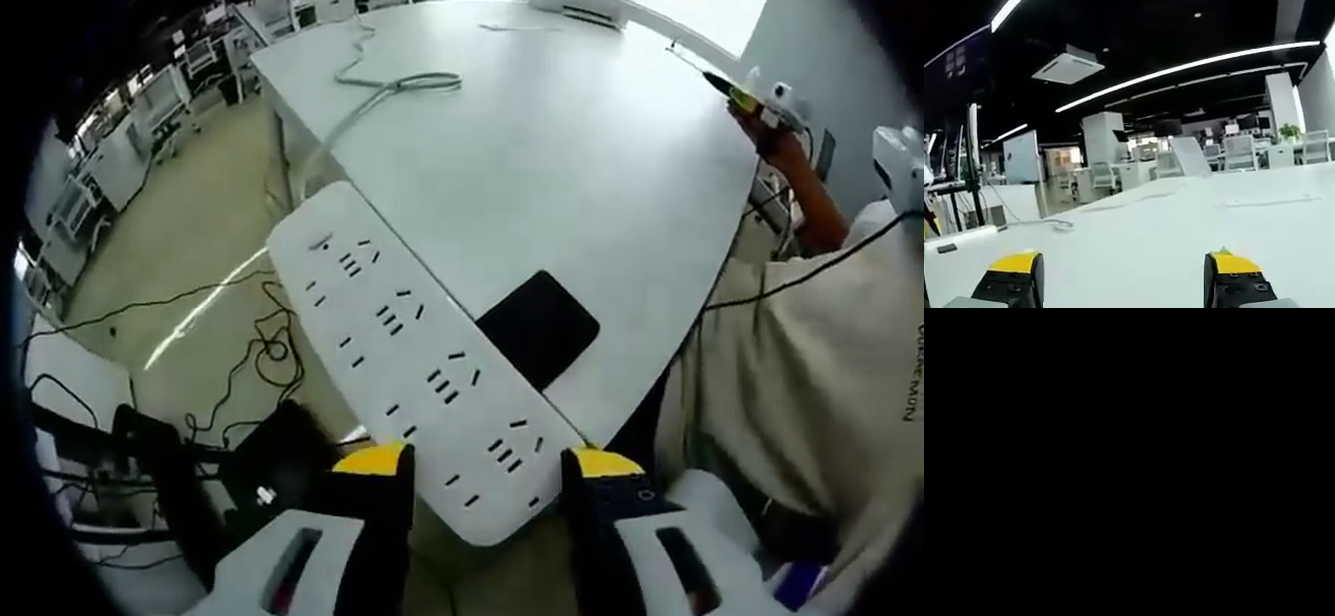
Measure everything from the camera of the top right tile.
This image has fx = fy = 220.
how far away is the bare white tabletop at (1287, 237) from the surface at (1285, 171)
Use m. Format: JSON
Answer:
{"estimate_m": 0.70}
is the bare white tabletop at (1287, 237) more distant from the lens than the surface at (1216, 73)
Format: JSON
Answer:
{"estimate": false}
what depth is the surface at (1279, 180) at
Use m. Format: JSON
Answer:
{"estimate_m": 0.64}
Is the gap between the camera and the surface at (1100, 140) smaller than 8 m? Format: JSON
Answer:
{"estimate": true}
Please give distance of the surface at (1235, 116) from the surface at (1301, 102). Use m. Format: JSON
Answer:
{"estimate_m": 2.07}
